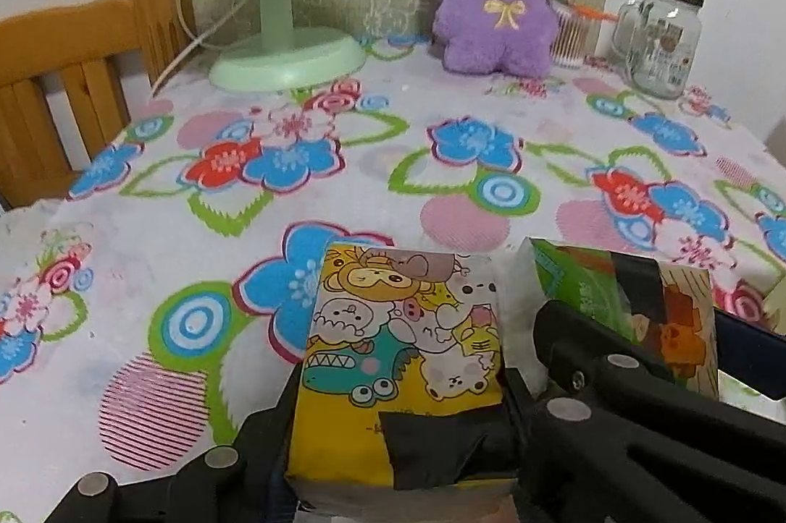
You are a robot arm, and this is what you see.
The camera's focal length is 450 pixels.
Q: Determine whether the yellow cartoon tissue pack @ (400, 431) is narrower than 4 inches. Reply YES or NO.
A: YES
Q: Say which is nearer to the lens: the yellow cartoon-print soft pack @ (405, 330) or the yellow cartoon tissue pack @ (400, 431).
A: The yellow cartoon tissue pack is nearer.
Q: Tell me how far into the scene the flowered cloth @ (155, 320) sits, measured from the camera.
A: I'd say 8.0 inches.
